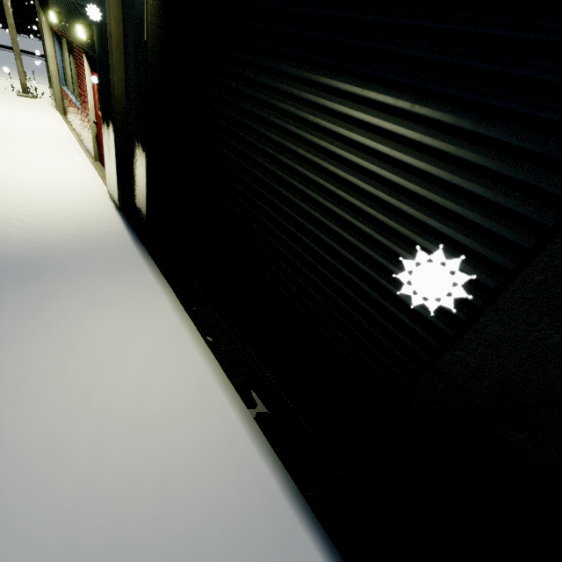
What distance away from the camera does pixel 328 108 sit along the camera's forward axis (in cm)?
223

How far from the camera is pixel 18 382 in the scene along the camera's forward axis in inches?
110

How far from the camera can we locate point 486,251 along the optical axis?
1621 millimetres

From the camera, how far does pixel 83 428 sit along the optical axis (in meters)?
2.63

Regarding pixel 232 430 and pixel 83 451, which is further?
pixel 232 430

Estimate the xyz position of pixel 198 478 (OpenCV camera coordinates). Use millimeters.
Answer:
(-758, 1802, 2568)

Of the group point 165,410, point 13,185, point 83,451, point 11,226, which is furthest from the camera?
point 13,185

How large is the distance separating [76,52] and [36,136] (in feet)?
8.43

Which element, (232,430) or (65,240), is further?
(65,240)

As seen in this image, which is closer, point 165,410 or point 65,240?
point 165,410

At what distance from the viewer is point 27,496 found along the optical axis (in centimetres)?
218

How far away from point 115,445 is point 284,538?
1.71 metres

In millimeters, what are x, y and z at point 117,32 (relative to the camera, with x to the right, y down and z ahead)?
(-2502, -3790, 4293)

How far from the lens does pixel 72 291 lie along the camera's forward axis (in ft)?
12.7

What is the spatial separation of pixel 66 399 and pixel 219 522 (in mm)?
1869

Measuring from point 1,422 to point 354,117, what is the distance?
394 centimetres

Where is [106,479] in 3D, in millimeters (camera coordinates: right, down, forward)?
(-1478, 1687, 2383)

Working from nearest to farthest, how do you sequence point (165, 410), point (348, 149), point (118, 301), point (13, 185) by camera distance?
point (348, 149) → point (165, 410) → point (118, 301) → point (13, 185)

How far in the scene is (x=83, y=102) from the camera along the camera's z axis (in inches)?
292

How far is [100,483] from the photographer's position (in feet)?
7.73

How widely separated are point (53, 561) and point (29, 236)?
14.5 ft

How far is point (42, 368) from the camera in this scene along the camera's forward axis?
9.71 feet

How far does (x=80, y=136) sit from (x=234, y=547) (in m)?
11.0
